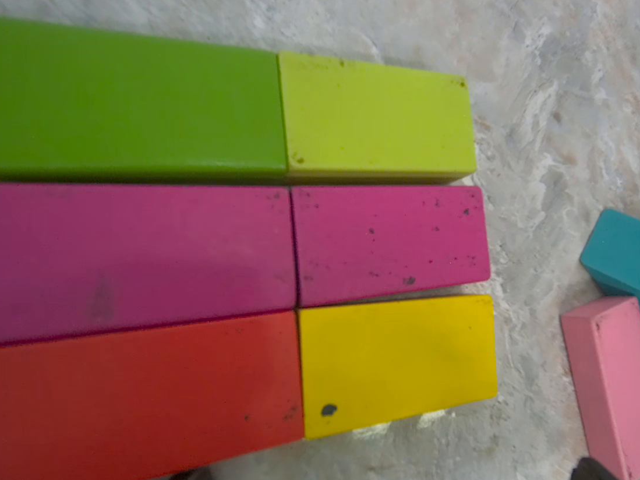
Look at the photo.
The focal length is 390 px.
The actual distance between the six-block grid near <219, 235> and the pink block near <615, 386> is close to 0.14 m.
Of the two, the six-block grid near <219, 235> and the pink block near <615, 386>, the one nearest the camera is the six-block grid.
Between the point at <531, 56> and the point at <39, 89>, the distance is 0.16 m.
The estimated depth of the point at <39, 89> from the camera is 0.09 m.
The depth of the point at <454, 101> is 0.12 m.
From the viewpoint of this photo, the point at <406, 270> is 0.11 m away.
